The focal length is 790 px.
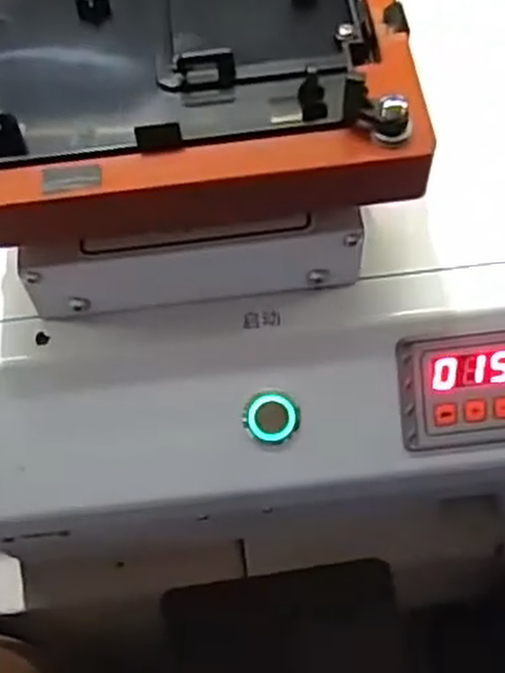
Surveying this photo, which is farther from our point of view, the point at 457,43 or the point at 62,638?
the point at 62,638

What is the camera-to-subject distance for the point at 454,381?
0.968 ft

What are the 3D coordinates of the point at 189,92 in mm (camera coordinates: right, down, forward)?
(-21, -80, 270)

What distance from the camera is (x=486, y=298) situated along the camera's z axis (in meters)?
0.294

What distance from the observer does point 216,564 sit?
0.606 metres

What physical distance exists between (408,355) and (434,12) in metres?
0.182

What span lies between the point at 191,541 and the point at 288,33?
42.7cm

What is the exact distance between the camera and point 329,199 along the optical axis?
0.894 ft

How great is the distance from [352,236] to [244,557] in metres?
0.389

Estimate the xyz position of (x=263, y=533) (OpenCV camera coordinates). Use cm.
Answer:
(0.9, 15.5, 60.9)

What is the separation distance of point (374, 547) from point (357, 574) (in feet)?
0.638

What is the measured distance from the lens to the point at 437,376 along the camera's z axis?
294mm

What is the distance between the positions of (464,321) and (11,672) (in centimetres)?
41.8

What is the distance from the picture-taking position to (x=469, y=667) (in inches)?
25.11

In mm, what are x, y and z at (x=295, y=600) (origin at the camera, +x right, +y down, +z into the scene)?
(23, 143, 416)

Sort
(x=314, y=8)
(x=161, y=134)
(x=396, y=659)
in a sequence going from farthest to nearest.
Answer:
(x=396, y=659) > (x=314, y=8) > (x=161, y=134)

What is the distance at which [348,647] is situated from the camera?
411 mm

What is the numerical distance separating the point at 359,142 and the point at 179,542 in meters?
0.430

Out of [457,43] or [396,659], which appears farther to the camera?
[396,659]

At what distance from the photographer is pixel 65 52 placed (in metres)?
0.279

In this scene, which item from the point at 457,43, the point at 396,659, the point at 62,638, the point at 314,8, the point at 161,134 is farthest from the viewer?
the point at 62,638

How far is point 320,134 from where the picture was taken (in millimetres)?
257

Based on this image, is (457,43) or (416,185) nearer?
(416,185)
